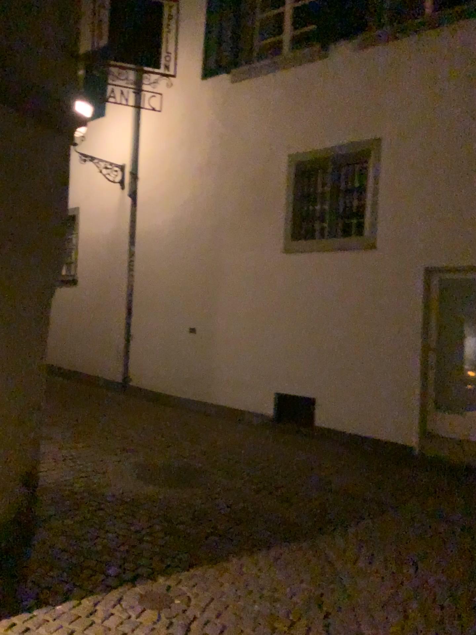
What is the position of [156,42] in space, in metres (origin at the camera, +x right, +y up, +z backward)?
(-0.60, 2.00, -3.91)

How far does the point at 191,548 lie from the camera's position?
3576 mm

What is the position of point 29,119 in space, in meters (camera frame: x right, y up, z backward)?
(-1.32, 1.21, -3.33)

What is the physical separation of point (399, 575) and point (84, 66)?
4.13m

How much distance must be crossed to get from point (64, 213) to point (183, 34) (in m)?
1.81

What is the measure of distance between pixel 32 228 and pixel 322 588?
291 cm

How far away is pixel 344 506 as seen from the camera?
14.9ft

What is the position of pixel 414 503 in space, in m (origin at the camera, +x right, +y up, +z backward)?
(1.57, -1.71, -4.65)

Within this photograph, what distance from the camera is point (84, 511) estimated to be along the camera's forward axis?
400 cm

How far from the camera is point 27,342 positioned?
134 inches

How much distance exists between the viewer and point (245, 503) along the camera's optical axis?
176 inches

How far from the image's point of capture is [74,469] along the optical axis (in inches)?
192

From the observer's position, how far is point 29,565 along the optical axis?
3154 mm

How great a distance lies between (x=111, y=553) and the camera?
341 cm

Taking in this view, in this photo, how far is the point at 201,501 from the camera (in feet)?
14.6

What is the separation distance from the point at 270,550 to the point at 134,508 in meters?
1.17
